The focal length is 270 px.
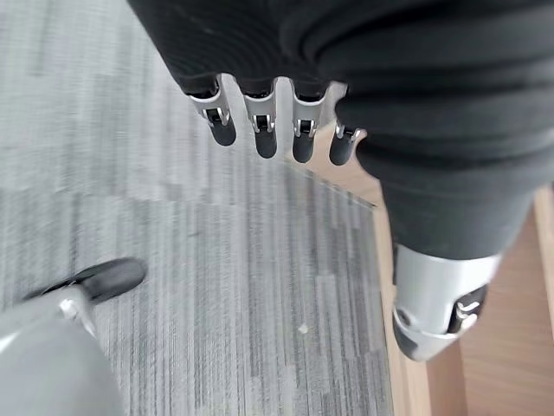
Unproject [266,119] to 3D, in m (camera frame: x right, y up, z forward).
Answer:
(-0.010, 0.058, 0.151)

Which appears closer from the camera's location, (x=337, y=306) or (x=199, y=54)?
(x=199, y=54)

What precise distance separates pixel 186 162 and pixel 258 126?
1.624 ft

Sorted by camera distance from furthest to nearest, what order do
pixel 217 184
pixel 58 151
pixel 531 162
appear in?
1. pixel 217 184
2. pixel 58 151
3. pixel 531 162

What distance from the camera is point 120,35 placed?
1.854 ft

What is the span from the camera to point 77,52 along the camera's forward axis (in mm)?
519

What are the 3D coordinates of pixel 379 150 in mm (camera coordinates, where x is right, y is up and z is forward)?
(23, 18, 66)

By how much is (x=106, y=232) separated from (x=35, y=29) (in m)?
0.392

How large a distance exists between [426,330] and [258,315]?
610 millimetres

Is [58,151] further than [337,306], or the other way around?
[337,306]

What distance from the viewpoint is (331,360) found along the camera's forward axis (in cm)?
75.3

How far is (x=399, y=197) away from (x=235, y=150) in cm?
64.8

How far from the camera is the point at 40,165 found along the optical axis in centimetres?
46.6

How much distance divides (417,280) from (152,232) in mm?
560

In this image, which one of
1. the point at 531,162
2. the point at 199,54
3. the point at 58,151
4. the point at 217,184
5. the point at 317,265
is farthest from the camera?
the point at 317,265

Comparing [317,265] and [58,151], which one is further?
[317,265]

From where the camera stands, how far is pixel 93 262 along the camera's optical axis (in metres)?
0.489

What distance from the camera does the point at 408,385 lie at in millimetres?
823

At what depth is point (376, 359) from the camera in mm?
853

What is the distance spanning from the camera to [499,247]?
63mm

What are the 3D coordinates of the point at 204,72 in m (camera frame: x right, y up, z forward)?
(-0.024, 0.046, 0.083)

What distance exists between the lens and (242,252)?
64.9 cm

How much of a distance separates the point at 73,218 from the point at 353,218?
721 millimetres
